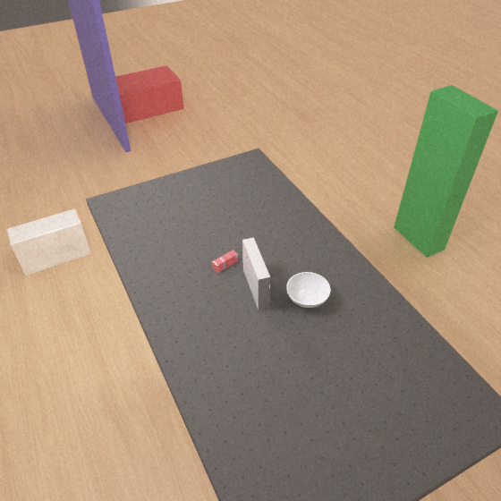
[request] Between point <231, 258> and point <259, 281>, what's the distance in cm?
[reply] 17.9 cm.
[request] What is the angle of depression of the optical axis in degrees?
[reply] 45°.
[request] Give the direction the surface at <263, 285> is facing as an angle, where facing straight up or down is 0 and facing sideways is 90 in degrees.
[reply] 90°.
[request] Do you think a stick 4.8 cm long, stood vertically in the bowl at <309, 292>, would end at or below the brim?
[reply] No.
